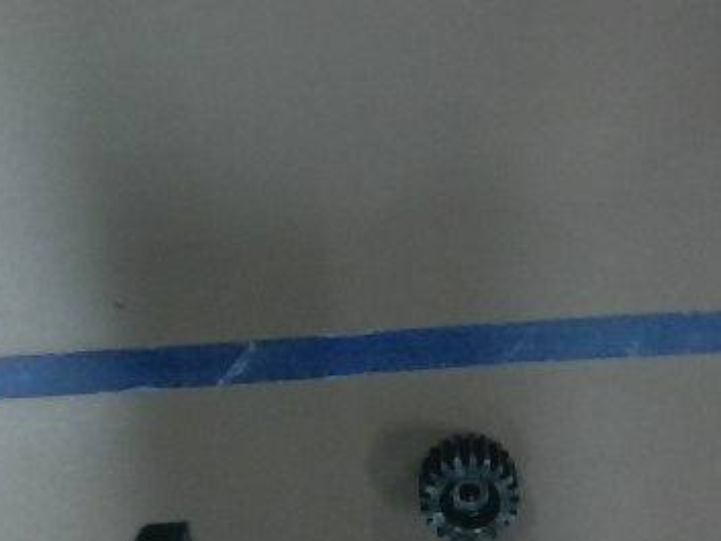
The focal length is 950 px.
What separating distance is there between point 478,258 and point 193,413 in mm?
73

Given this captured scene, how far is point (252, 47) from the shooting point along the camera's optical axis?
0.194 m

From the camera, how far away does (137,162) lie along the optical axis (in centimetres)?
20.2

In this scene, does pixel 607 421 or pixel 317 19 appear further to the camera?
pixel 607 421

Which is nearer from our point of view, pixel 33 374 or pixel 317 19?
pixel 317 19

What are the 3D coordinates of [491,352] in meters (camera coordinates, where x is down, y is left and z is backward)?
(0.018, -0.029, -0.209)

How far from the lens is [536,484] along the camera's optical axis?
217mm

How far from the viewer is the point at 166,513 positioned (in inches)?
8.86

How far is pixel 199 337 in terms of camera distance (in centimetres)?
21.2

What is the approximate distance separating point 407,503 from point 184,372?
0.059 metres

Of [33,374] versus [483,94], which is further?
[33,374]

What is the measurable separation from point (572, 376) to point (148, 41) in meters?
0.116

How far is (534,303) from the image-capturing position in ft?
0.673

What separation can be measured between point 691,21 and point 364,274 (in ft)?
0.282

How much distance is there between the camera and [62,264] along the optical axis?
0.687 feet

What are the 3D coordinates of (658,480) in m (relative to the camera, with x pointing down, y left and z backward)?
(0.047, -0.067, -0.215)

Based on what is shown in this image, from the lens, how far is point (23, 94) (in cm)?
19.9

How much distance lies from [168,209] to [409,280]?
2.12 inches

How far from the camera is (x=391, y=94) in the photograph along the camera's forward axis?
19.4 centimetres

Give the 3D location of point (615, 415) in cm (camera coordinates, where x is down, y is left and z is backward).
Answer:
(3.2, -5.7, -21.1)

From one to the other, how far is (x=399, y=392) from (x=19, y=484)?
9.0 centimetres
